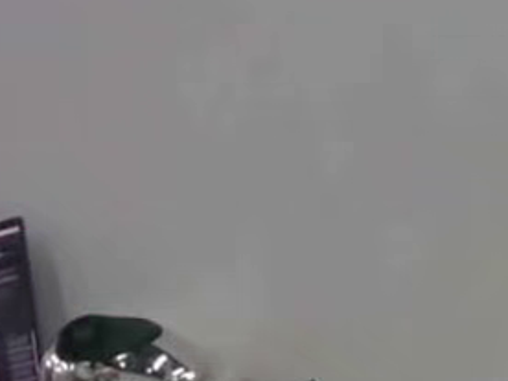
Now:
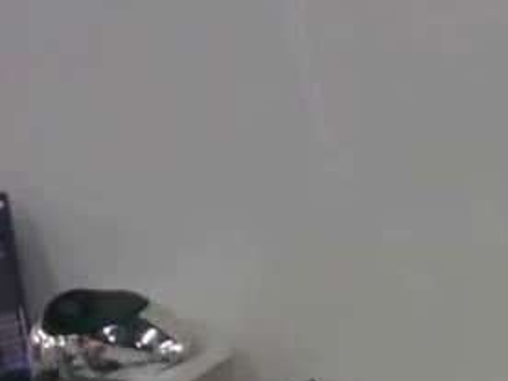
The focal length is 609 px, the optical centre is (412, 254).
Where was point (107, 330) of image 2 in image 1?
[120, 357]
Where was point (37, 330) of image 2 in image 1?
[50, 355]
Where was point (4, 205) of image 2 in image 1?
[19, 229]
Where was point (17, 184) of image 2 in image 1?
[24, 208]
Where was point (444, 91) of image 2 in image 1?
[457, 130]
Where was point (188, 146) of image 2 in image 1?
[205, 176]
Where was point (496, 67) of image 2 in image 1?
[507, 109]
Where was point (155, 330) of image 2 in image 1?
[166, 357]
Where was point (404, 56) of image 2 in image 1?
[418, 96]
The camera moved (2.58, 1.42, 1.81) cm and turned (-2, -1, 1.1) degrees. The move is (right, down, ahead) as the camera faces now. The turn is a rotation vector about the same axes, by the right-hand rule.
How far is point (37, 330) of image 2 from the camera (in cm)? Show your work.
Same point in image 1: (50, 355)
Lens distortion: small
With the camera's turn undone = (50, 355) rotated by (2, 1, -1.1) degrees = (68, 339)
Shift in x = 68 - 37 = 31 px
Pixels from centre = 68 - 412 = -344 px
Depth = (focal length * move right - pixels from centre * move ahead) / shift = (609 * 2.58 - (-344) * 1.81) / 31 = (1571.22 - (-622.64)) / 31 = 2193.86 / 31 = 70.8 cm
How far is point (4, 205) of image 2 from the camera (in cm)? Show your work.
Same point in image 1: (19, 229)
Lens distortion: small
With the camera's turn undone = (19, 229) rotated by (2, 1, -1.1) degrees = (33, 215)
Shift in x = 33 - 4 = 29 px
Pixels from centre = 33 - 412 = -379 px
Depth = (focal length * move right - pixels from centre * move ahead) / shift = (609 * 2.58 - (-379) * 1.81) / 29 = (1571.22 - (-685.99)) / 29 = 2257.21 / 29 = 77.8 cm
